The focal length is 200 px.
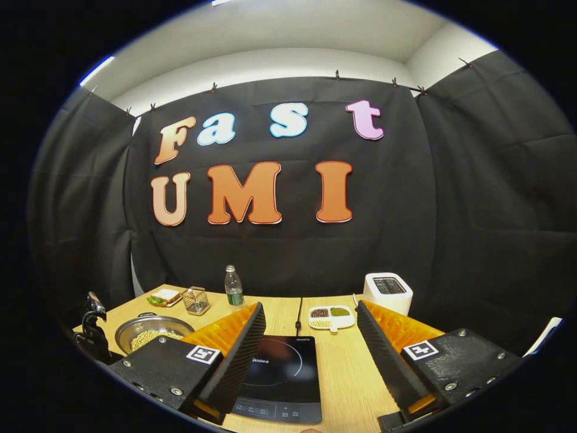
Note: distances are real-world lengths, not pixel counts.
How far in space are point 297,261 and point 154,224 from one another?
858 millimetres

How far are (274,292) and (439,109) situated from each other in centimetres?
153.4

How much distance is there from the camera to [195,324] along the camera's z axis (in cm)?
53.7

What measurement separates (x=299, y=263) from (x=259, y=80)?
1251 millimetres

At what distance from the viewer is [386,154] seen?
839 millimetres

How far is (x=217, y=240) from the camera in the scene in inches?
36.02

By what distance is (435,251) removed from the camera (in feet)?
2.544

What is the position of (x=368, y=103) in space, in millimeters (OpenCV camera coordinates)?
(439, -744, 854)

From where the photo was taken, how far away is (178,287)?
868 mm

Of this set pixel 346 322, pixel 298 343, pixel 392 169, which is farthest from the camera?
pixel 392 169

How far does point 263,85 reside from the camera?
2.967ft

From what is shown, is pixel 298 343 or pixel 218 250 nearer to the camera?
pixel 298 343

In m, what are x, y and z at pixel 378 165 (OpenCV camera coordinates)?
(0.437, -0.292, 0.844)

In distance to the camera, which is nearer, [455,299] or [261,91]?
[455,299]

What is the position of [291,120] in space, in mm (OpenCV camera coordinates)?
(6, -565, 887)

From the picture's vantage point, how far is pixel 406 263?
31.82 inches

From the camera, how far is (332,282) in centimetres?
86.8

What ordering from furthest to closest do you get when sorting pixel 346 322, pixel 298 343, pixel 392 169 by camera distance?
pixel 392 169, pixel 346 322, pixel 298 343

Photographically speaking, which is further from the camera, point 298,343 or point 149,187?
point 149,187

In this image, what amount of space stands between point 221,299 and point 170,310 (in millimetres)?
258

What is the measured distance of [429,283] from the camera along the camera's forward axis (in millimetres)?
770

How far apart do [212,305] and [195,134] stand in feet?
3.296

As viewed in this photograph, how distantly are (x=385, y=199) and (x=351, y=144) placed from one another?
35.3cm
